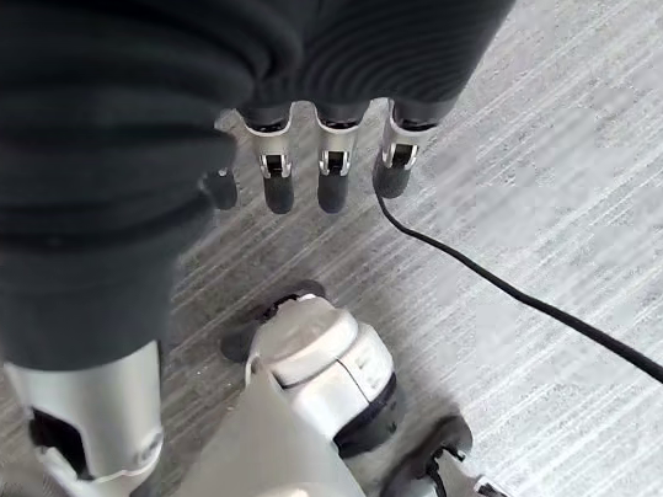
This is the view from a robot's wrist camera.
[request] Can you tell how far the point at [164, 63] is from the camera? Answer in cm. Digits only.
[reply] 5.1
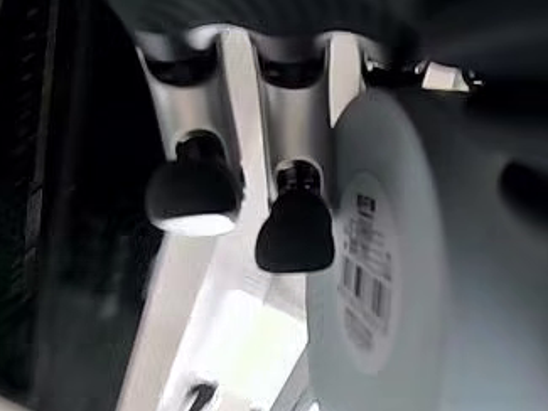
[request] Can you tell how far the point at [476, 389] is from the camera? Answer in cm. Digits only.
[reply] 7.2
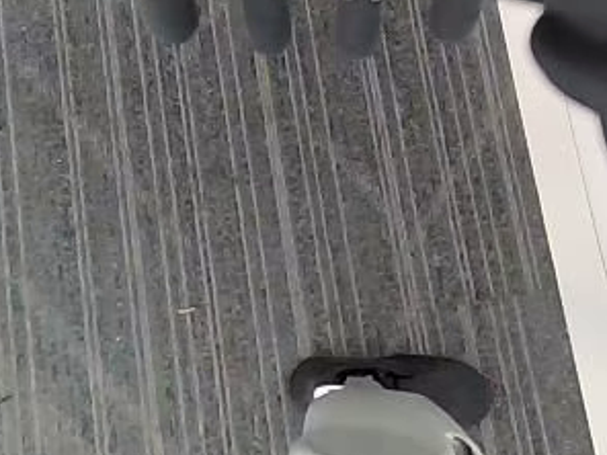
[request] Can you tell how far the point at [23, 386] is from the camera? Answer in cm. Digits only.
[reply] 63.4
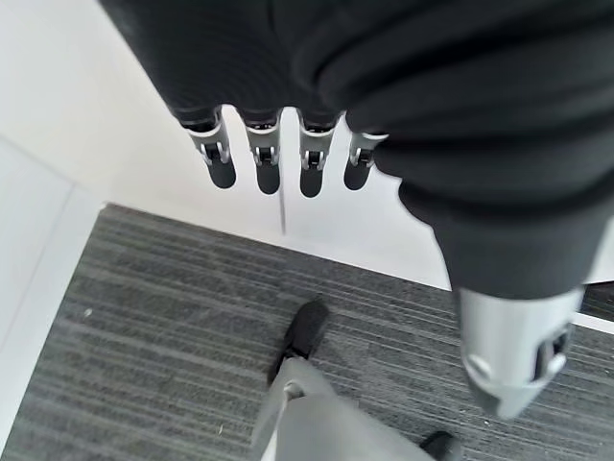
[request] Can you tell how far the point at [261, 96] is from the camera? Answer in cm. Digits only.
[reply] 7.8
